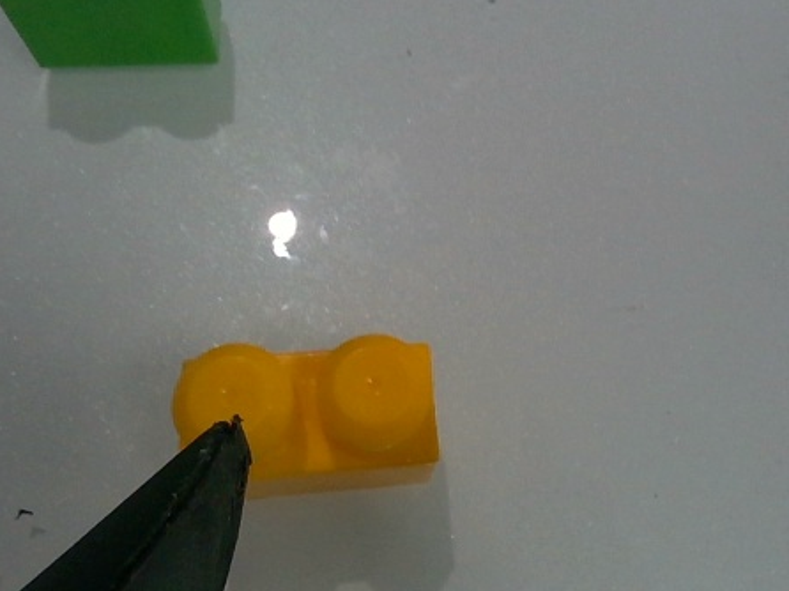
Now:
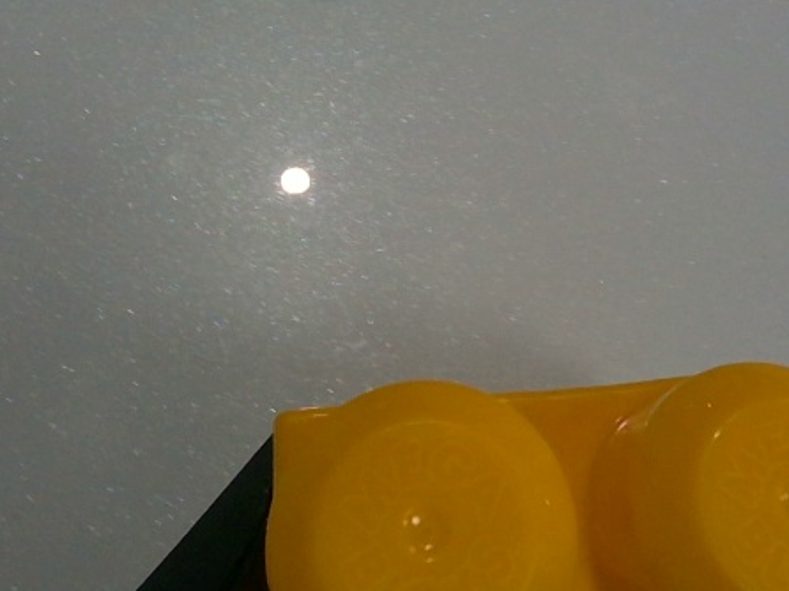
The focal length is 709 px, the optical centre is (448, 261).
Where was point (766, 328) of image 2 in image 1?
[476, 302]
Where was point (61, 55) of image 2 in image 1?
[39, 199]
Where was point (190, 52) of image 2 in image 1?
[115, 185]
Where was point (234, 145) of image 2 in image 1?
[146, 238]
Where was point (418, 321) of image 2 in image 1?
[260, 325]
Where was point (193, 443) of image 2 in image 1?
[136, 407]
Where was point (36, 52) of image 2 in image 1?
[25, 199]
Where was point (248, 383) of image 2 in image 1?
[164, 371]
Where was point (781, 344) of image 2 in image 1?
[485, 310]
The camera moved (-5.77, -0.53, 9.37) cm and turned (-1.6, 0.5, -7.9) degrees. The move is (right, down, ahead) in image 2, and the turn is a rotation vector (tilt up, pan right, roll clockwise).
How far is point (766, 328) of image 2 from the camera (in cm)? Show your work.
Same point in image 1: (476, 302)
Lens distortion: small
Without the rotation = (476, 302) rotated by (1.6, -0.5, 7.9) degrees = (465, 285)
Disparity in x = 465 - 766 = -301 px
Pixels from centre = 465 - 448 = 17 px
Depth = (focal length * move right - pixels from centre * move ahead) / disparity = (709 * (-5.77) - 17 * 9.37) / (-301) = (-4090.93 - 159.29) / (-301) = -4250.22 / (-301) = 14.1 cm
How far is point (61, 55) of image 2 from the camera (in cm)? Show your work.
Same point in image 1: (39, 199)
Lens distortion: small
Without the rotation = (39, 199) rotated by (1.6, -0.5, 7.9) degrees = (43, 122)
Disparity in y = 122 - 55 = 67 px
Pixels from centre = 122 - 261 = -139 px
Depth = (focal length * move down - pixels from centre * move ahead) / disparity = (709 * (-0.53) - (-139) * 9.37) / 67 = (-375.77 - (-1302.43)) / 67 = 926.66 / 67 = 13.8 cm
